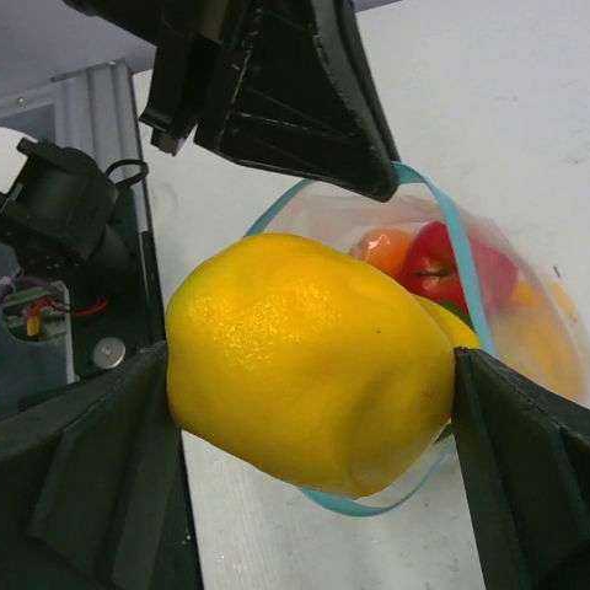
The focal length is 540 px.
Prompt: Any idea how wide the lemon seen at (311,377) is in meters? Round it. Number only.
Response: 0.07

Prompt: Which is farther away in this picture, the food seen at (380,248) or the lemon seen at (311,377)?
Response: food

